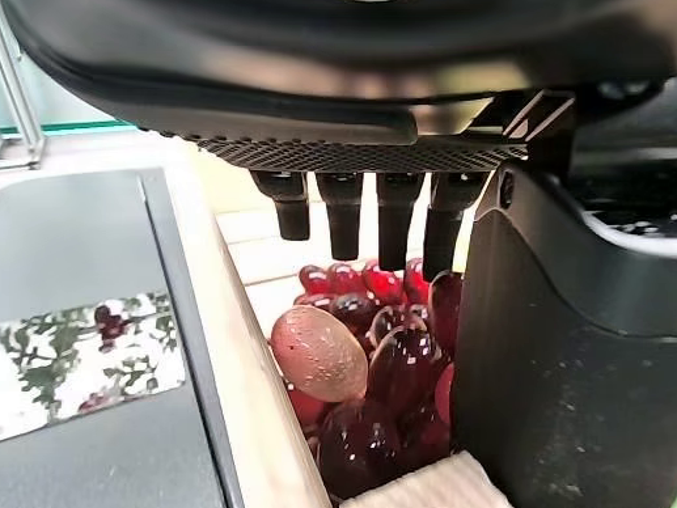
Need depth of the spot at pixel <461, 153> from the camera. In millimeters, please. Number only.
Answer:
85
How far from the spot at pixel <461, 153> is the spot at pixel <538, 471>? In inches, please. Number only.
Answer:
2.5
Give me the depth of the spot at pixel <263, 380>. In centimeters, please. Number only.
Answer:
10.2
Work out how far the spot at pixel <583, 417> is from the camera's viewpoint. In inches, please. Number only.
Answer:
2.3
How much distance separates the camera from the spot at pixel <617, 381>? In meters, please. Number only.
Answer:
0.057
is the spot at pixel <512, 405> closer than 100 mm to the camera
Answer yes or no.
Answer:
Yes
